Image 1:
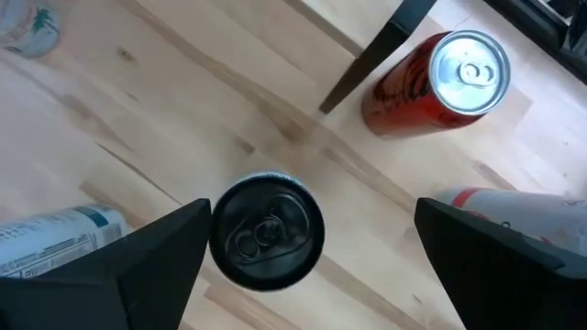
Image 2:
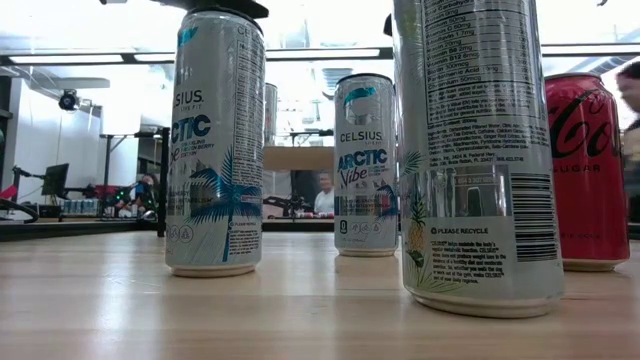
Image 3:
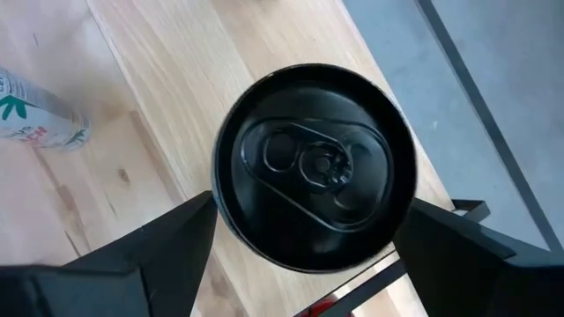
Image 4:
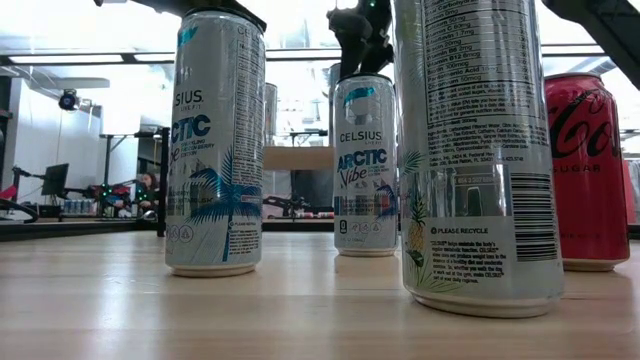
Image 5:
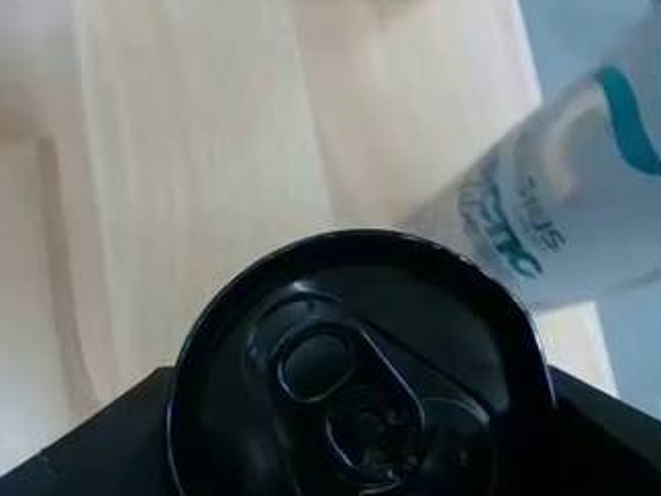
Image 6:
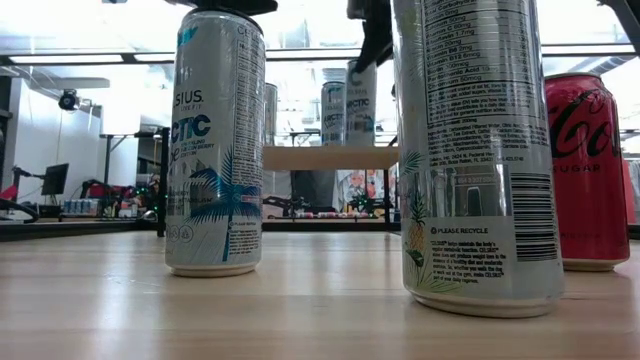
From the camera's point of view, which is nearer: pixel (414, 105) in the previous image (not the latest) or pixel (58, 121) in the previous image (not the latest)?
Pixel (414, 105) in the previous image (not the latest) is closest.
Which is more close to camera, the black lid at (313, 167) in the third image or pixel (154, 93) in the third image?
The black lid at (313, 167) in the third image is closer to the camera.
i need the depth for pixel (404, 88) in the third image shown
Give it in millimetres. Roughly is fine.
Looks like 1384 millimeters.
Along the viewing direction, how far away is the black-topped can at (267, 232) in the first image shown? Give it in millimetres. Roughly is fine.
Roughly 140 millimeters.
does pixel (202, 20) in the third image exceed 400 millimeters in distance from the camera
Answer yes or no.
No.
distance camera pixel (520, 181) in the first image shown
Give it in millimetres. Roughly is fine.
About 313 millimeters from the camera.
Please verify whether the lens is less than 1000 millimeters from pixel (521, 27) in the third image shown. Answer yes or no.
No.
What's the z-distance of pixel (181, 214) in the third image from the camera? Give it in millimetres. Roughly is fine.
Approximately 83 millimeters.
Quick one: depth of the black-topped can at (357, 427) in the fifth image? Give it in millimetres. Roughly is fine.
About 87 millimeters.
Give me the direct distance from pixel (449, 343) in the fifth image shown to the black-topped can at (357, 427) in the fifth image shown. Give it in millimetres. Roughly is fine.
Just about 18 millimeters.
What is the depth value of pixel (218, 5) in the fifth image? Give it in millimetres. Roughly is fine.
279 millimeters from the camera.
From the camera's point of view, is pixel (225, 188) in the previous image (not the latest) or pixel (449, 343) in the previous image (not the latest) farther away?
Pixel (225, 188) in the previous image (not the latest) sits farther back.
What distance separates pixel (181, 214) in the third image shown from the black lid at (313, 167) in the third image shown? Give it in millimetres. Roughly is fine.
It's about 43 millimeters.
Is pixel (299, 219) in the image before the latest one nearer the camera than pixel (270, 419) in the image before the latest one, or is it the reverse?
That's pixel (270, 419) in the image before the latest one.
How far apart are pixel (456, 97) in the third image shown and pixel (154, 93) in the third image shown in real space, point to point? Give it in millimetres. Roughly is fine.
The distance is about 1567 millimeters.
